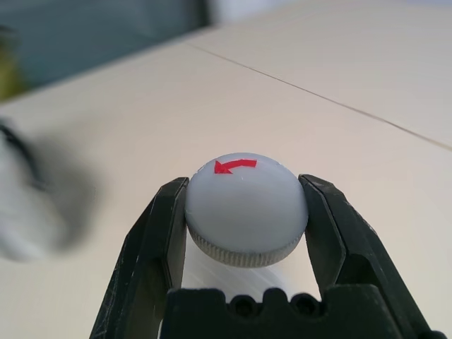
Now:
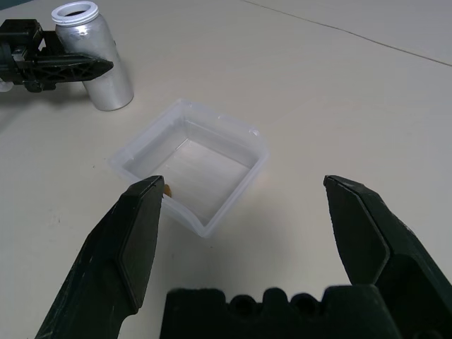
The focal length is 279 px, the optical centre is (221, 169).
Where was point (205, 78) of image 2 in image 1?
hidden
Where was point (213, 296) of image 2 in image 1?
on the gripper
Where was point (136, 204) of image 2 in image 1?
on the gripper
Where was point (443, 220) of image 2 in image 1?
out of view
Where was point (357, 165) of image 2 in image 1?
hidden
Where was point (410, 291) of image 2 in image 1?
on the gripper
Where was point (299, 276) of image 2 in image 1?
out of view
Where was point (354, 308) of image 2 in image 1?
on the gripper
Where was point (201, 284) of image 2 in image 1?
out of view
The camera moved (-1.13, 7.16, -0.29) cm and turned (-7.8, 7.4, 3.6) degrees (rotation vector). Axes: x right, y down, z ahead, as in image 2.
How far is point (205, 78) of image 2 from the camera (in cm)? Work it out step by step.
In image 1: hidden, so can't triangulate
Depth ≈ 38.7 cm
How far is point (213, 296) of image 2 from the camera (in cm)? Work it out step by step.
In image 1: it moves with the camera, so can't triangulate
Depth ≈ 6.2 cm
